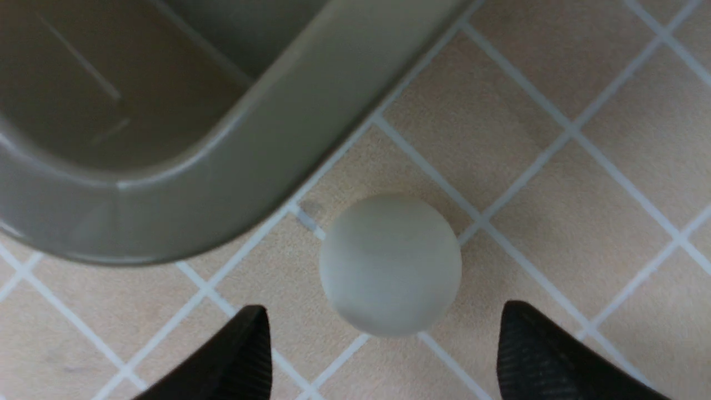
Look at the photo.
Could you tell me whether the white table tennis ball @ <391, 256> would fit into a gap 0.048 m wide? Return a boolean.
true
